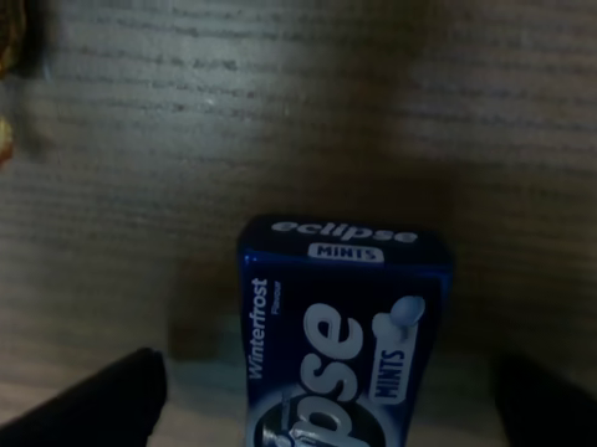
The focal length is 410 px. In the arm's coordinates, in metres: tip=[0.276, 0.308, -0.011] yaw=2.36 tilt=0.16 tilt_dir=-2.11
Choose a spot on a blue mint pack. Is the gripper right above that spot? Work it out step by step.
Blue mint pack: pixel (348, 281)
Spot straight below the gripper: (335, 352)
Gap right in the picture: about 0.003 m
Gap up in the picture: about 0.031 m
Picture right, in the arm's axes = (cos(yaw), sin(yaw)) = (cos(2.36), sin(2.36)) = (-0.710, 0.704)
Picture up, in the arm's axes = (-sin(yaw), cos(yaw)) = (-0.704, -0.710)
Move = gap right * picture right + gap up * picture up = 0.003 * (-0.710, 0.704) + 0.031 * (-0.704, -0.710) = (-0.024, -0.020) m
Target = tip + move = (0.276, 0.308) + (-0.024, -0.020) = (0.252, 0.288) m
Length of the move = sqrt((-0.024)^2 + (-0.020)^2) = 0.031 m
Lined up (within 0.02 m)? 0.031 >= 0.02, so no
